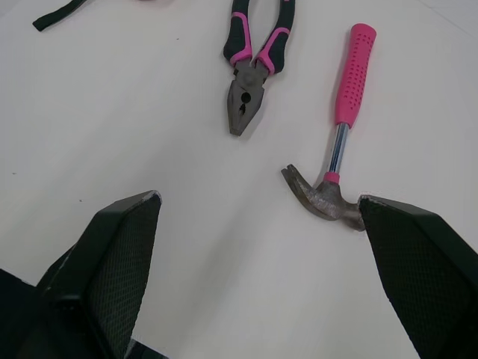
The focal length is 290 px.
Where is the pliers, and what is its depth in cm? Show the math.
Pixel: (246, 90)
Edges: (228, 60), (280, 71)
Size in the image = √((280 - 228)² + (71 - 60)²) = 53 px
Real size ≈ 4.2 cm
Depth = focal length · real size / size in the image = 290 · 4.2 / 53 = 23.0 cm
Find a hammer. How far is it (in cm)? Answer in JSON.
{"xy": [323, 201], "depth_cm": 21.3}
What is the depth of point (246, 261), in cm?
20.1
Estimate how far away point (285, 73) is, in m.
0.238
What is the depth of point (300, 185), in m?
0.213
